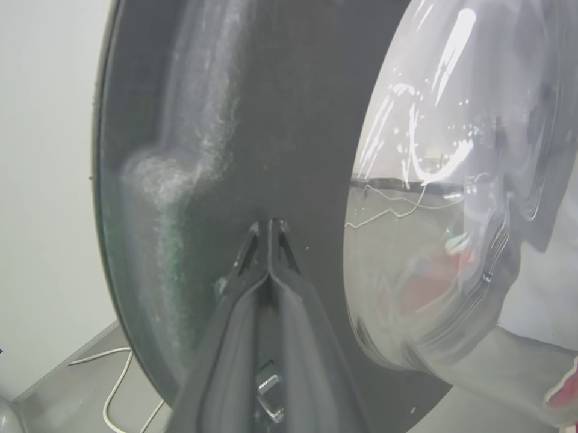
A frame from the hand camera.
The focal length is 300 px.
**how far away is the spot at pixel (5, 227) from the camera in this shot
In centimeters, please. Leave out the unit.**
51.5

**Does the spot at pixel (61, 50) lie beyond 20cm of the camera?**
Yep.

**Nearer to camera: the spot at pixel (22, 125), or the spot at pixel (38, 338)?**
spot at pixel (22, 125)

**Depth estimate for the spot at pixel (72, 260), please. In centimeters, please. Leave out the unit.**
62.6

**So which is further, the spot at pixel (90, 367) or the spot at pixel (59, 92)?**
spot at pixel (90, 367)

**I'm wondering how far the spot at pixel (5, 227) is from the spot at pixel (72, 260). In centimeters, please. Leave out the unit.**
14.3

**What is the Euclidean distance between the spot at pixel (90, 367) and the spot at pixel (59, 92), in centimeters? Leave out the unit.**
68.4

